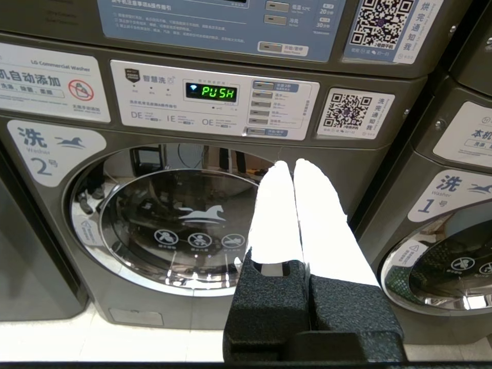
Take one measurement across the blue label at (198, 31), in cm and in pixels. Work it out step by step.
Physical span: about 28.0 cm
Opposite edges: (103, 31), (336, 31)
Span in the image = 336 - 103 = 233 px
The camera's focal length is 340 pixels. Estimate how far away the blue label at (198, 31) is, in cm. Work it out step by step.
Distance from the camera = focal length * physical span / span in the image = 340 * 28.0 / 233 = 40.9 cm
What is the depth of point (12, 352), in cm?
102.5
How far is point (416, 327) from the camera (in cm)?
107.5
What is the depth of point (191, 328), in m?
1.12
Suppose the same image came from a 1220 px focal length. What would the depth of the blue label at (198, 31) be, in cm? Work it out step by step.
Distance from the camera = focal length * physical span / span in the image = 1220 * 28.0 / 233 = 146.6 cm
